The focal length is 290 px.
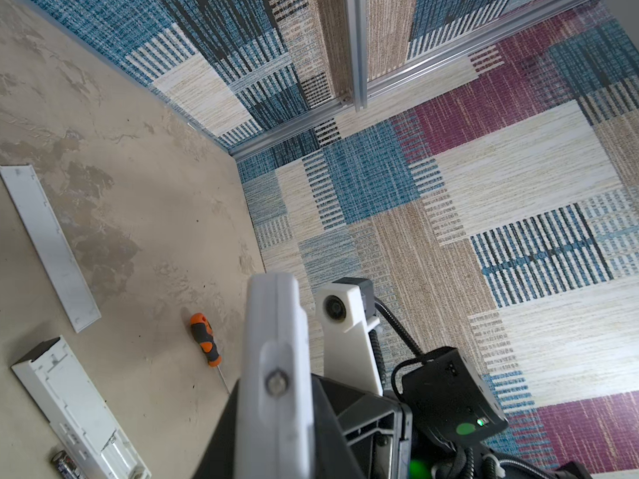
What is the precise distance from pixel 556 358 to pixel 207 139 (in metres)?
0.895

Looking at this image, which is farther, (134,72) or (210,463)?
(134,72)

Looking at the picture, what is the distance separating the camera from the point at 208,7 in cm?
42.2

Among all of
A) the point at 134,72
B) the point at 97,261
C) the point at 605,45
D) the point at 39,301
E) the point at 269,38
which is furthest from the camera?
the point at 605,45

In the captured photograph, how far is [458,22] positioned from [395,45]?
14.9 cm

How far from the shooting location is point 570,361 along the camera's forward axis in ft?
2.340

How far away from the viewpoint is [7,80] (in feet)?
0.771

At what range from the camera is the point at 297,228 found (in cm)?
82.4

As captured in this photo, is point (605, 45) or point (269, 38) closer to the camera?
point (269, 38)

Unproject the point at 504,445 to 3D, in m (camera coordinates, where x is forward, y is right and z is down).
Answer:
(0.722, 0.392, 0.416)

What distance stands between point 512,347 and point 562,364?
3.52 inches

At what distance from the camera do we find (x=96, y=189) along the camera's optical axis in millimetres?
306

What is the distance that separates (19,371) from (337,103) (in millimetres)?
803

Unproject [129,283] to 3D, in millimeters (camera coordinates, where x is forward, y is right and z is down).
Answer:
(318, -225, 48)

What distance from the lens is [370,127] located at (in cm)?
80.2

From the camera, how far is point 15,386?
188mm

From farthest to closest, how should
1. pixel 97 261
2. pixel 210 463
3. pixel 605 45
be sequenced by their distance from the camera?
1. pixel 605 45
2. pixel 97 261
3. pixel 210 463

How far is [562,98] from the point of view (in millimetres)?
737

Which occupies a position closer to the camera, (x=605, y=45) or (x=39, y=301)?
(x=39, y=301)

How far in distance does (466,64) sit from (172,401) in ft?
2.988

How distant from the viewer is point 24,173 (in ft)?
0.750

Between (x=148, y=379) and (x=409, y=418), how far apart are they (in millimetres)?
269

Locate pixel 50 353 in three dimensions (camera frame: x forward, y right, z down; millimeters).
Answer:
(198, -205, 82)
